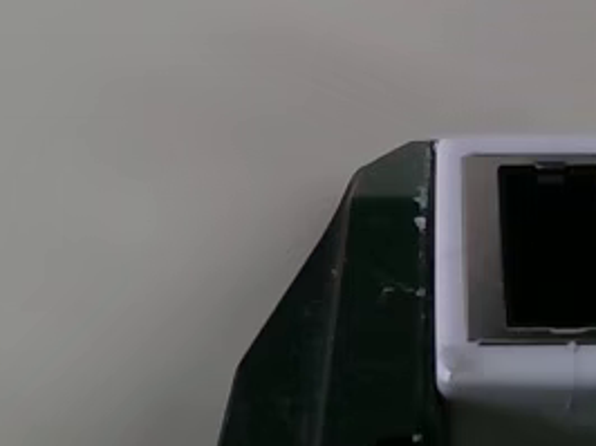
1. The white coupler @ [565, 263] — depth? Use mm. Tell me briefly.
Approximately 78 mm.
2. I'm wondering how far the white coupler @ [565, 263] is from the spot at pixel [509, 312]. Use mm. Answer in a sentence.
They're about 12 mm apart.
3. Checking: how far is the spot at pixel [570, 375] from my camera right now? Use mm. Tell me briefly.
Maybe 62 mm.
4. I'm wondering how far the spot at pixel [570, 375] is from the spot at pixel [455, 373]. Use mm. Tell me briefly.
Approximately 8 mm.
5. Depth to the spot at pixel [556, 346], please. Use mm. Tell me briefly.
Around 63 mm.
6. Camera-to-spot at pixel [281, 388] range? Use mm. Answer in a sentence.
It's about 64 mm away.
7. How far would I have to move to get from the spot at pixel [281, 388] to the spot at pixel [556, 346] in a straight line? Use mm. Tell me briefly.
roughly 20 mm
